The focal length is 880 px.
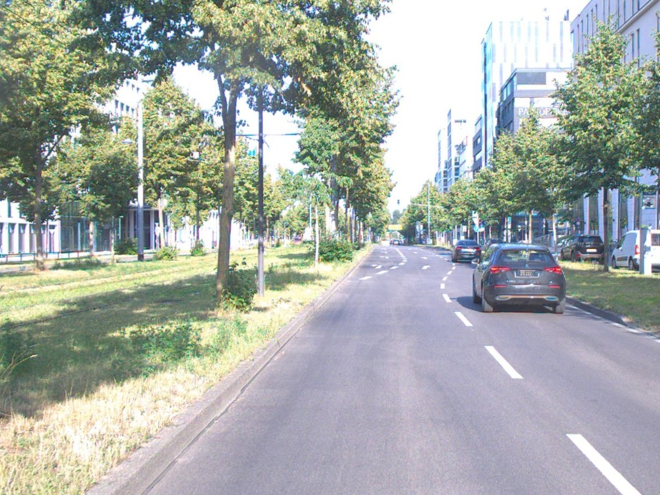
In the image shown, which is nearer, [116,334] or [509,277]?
[116,334]

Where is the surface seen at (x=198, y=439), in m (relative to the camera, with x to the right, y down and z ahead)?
(-0.99, 1.38, 6.73)

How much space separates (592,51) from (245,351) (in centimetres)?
2771

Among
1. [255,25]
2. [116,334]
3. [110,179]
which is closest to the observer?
[116,334]

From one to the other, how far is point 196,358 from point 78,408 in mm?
2714

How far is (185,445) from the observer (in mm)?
6422

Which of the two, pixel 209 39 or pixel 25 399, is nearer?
pixel 25 399

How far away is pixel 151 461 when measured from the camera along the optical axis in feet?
18.8

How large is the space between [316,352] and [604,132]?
2483cm

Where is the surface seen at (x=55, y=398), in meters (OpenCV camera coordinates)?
(-2.30, 1.20, 7.59)

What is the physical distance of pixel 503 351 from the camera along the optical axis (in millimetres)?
12207

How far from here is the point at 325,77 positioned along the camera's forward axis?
17.0m

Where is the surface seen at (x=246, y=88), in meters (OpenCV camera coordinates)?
(-1.58, -2.88, 16.86)

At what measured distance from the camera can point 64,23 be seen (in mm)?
14821

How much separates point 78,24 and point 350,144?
29291 mm

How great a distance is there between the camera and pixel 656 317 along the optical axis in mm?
15898

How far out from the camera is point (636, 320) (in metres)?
16.1

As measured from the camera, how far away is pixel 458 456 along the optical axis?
6.25 m

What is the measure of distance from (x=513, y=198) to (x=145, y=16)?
4265 cm

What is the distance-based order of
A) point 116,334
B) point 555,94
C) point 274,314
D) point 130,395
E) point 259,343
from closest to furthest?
1. point 130,395
2. point 259,343
3. point 116,334
4. point 274,314
5. point 555,94

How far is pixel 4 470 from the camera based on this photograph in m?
5.02

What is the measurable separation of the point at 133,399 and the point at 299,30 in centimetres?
821

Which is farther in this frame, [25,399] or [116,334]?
[116,334]
